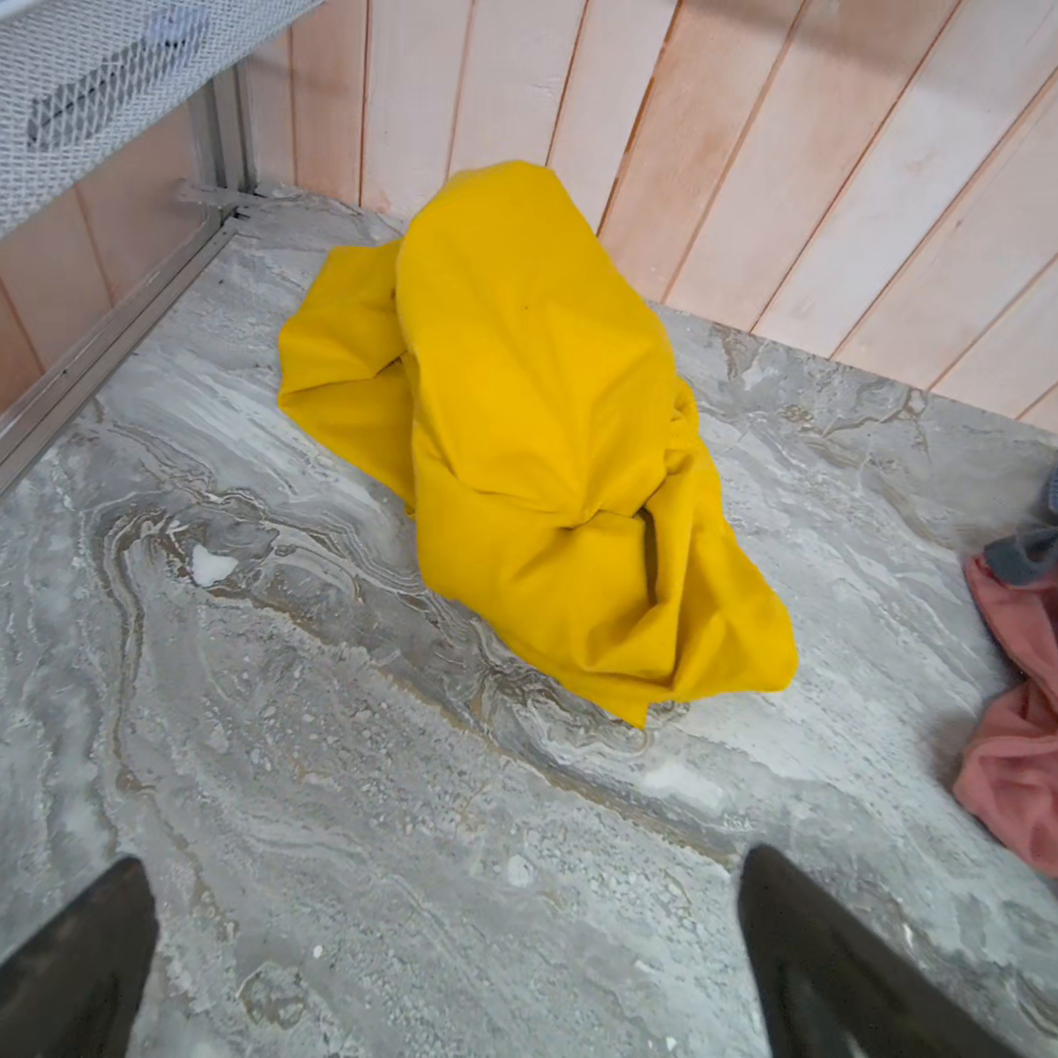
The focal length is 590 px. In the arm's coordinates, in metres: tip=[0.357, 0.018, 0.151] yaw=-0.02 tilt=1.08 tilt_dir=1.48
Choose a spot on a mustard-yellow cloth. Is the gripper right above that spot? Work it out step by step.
Mustard-yellow cloth: at (475, 354)
Going straight down, the gripper lands at: (385, 941)
Gap right in the picture ~ 0.025 m
Gap up in the picture ~ 0.203 m
Picture right, in the arm's axes = (cos(yaw), sin(yaw)) = (cos(-0.02), sin(-0.02)) = (1.000, -0.020)
Picture up, in the arm's axes = (-sin(yaw), cos(yaw)) = (0.020, 1.000)
Move = gap right * picture right + gap up * picture up = 0.025 * (1.000, -0.020) + 0.203 * (0.020, 1.000) = (0.029, 0.203) m
Target = tip + move = (0.357, 0.018) + (0.029, 0.203) = (0.386, 0.221) m
Length of the move = sqrt(0.029**2 + 0.203**2) = 0.205 m
Lined up (within 0.02 m)? 0.205 >= 0.02, so no
